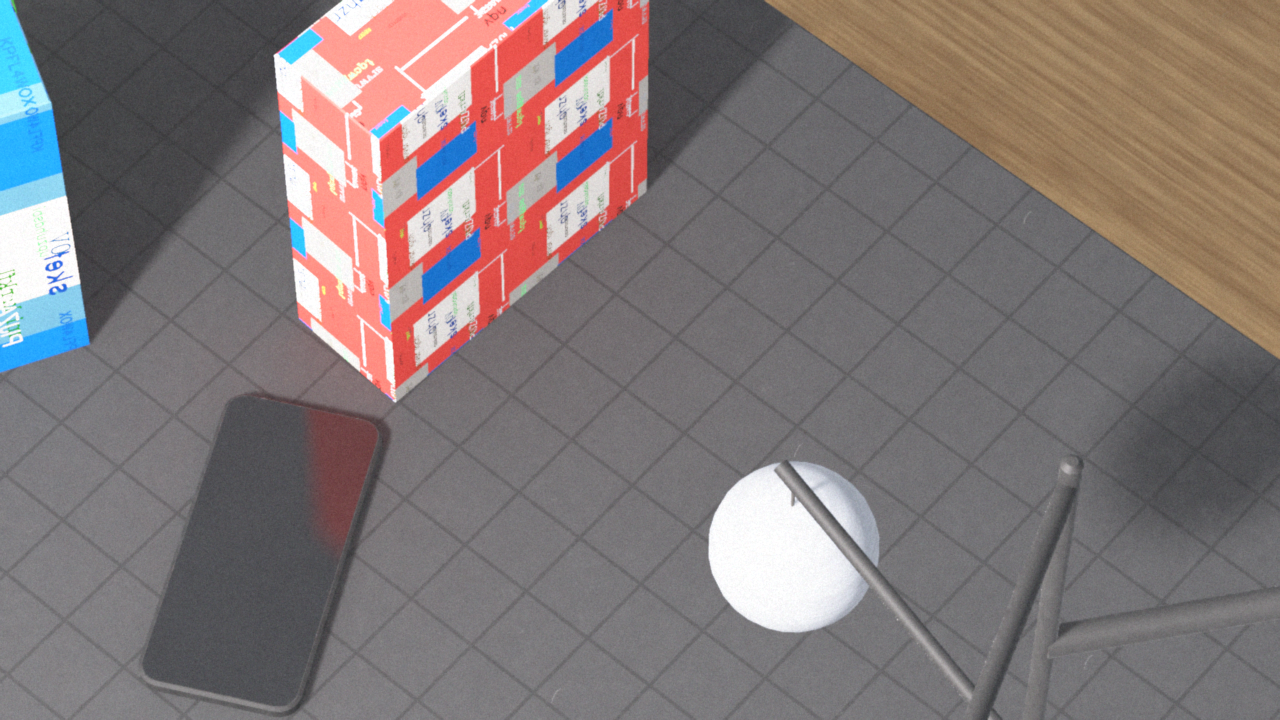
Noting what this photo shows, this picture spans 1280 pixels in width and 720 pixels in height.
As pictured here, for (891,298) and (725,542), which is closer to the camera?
(725,542)

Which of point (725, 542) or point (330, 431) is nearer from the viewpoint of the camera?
point (725, 542)

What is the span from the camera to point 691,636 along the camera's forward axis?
2287 mm

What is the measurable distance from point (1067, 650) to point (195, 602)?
539 mm

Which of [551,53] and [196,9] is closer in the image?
[551,53]

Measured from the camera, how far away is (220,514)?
2.309m

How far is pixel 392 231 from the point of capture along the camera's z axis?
223.5 cm

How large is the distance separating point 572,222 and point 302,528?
0.633 ft

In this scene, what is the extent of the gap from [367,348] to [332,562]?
0.102m

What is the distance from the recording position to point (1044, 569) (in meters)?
1.751

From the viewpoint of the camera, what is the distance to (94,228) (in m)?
2.399

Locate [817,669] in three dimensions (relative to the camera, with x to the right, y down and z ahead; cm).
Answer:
(7.8, 13.6, 227.9)

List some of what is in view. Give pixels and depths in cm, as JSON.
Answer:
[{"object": "ball", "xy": [789, 550], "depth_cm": 199.5}]

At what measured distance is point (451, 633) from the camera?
2.287 m

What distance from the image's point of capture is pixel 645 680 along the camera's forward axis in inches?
89.59

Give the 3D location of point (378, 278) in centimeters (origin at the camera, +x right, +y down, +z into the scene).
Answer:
(-11.4, -3.6, 226.9)

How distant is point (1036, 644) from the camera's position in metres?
1.876

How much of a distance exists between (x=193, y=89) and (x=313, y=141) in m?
0.230
